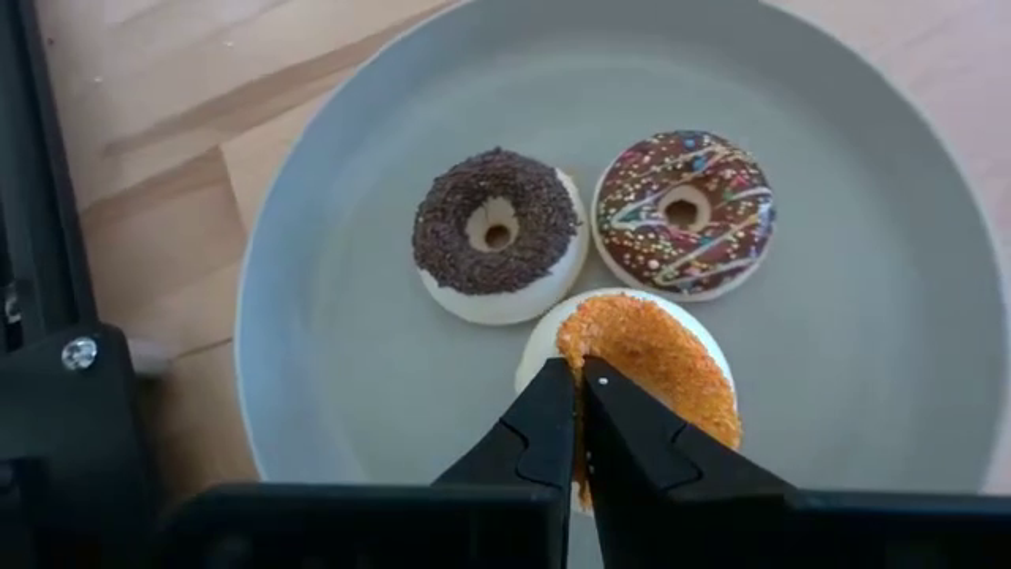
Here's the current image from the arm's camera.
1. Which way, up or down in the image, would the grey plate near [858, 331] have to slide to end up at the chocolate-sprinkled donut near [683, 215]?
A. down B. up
B
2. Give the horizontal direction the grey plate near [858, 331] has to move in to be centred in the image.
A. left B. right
A
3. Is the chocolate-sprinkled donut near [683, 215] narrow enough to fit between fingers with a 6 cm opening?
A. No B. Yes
B
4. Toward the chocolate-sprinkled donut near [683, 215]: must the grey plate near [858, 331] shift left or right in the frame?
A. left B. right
A
